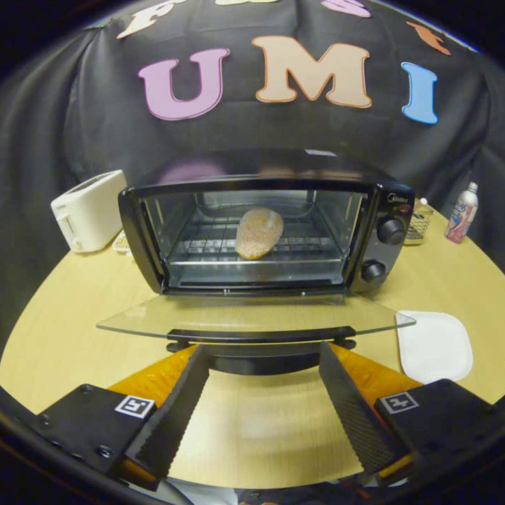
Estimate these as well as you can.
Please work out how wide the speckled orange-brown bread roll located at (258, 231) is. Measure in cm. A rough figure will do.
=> 5
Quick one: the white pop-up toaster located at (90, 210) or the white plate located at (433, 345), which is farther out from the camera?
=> white pop-up toaster
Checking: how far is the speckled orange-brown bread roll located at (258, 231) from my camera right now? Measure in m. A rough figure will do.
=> 0.27
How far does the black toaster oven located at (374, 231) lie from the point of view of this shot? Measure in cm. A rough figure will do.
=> 24
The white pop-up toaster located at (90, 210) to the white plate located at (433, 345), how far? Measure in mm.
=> 666
